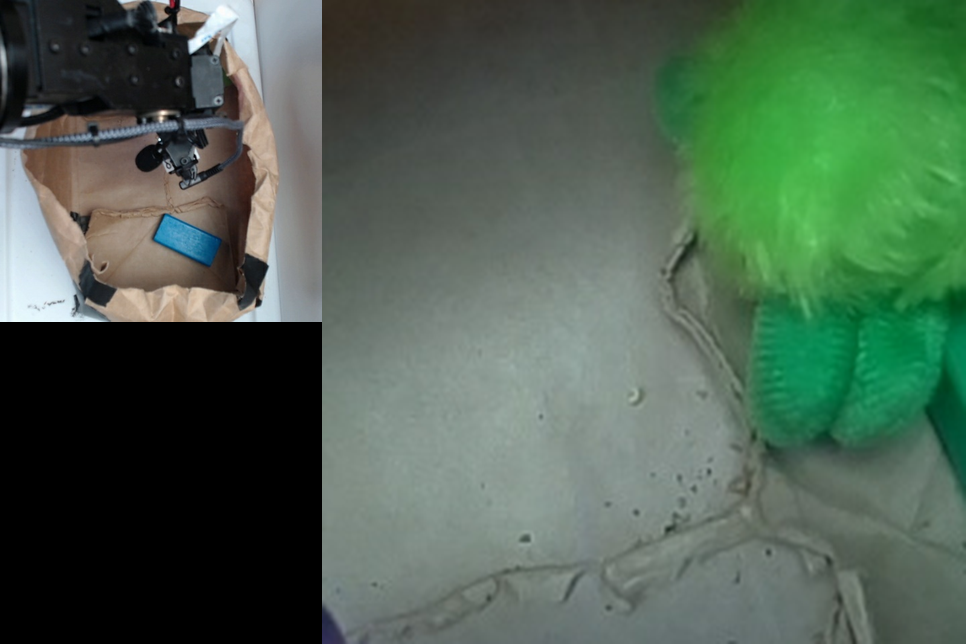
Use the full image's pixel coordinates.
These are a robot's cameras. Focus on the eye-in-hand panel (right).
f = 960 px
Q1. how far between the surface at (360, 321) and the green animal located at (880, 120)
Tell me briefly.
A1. 8.0cm or so.

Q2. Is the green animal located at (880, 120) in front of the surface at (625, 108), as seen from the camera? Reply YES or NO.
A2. YES

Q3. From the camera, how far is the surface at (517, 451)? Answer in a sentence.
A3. The surface at (517, 451) sits about 13.4cm away.

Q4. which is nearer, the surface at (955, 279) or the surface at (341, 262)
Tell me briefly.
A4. Closer: the surface at (955, 279)

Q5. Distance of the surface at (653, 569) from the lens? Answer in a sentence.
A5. The camera is 13.1cm from the surface at (653, 569).

